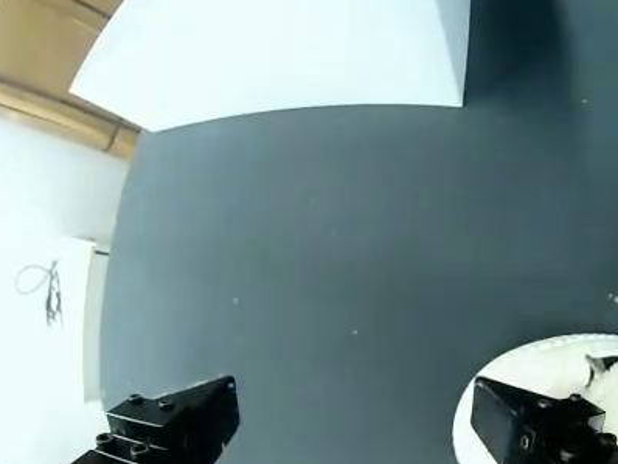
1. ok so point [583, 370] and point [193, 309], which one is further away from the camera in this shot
Farther: point [193, 309]
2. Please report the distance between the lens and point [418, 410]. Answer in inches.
6.6 inches, roughly.
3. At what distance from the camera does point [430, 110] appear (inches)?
8.2 inches from the camera.
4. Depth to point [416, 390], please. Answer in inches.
Maybe 6.7 inches.
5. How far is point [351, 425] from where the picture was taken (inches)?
It's 7.3 inches away.
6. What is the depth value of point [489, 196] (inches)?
Estimated at 7.0 inches.
